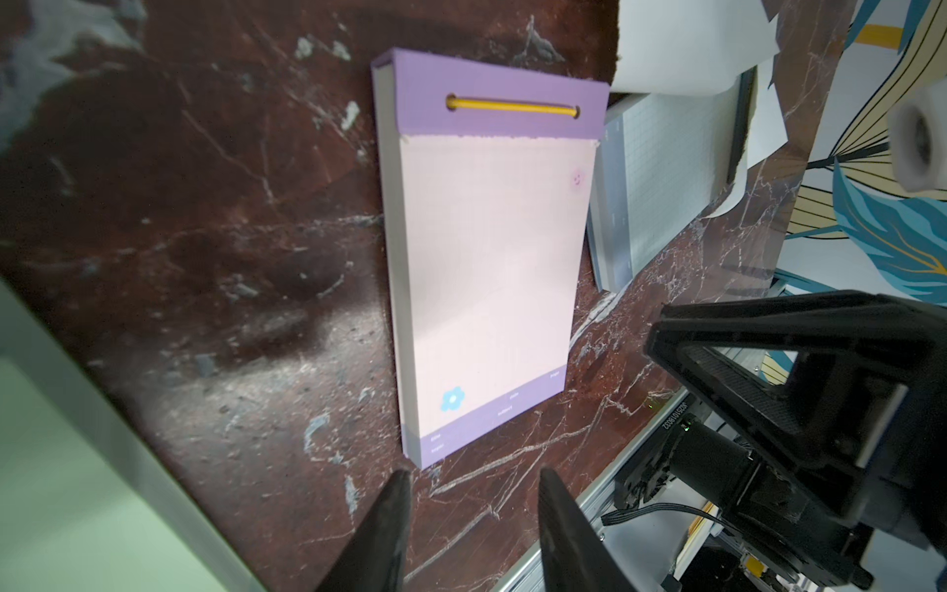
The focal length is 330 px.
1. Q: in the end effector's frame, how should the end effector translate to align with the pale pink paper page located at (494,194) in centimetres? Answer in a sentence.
To face the pale pink paper page head-on, the hand should translate 0.8cm to the right and 6.4cm up.
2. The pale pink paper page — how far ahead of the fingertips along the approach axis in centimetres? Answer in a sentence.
Ignoring sideways offset, the pale pink paper page is ahead of the fingertips along the tool axis by 6.0cm.
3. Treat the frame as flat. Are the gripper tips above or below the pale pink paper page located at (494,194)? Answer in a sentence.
The gripper tips appear below the pale pink paper page located at (494,194) in the frame.
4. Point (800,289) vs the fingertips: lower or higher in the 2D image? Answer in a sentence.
In the 2D image, point (800,289) appears higher than the fingertips.
